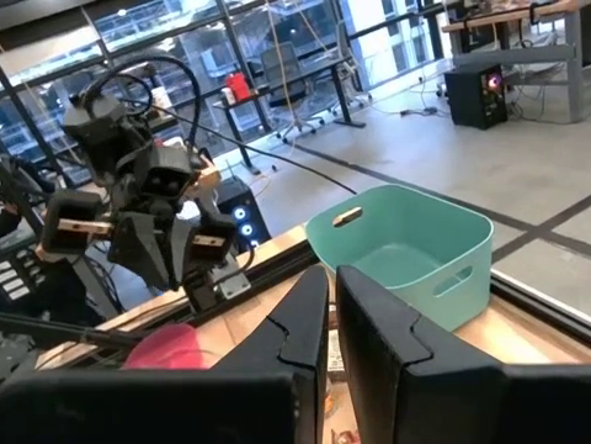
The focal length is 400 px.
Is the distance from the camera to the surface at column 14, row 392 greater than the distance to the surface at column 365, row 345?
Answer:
No
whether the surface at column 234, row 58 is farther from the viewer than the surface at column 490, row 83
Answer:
Yes
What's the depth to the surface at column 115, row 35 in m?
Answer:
3.87 metres
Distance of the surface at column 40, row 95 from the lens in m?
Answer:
3.57 metres
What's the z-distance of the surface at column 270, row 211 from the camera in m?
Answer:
3.35 metres
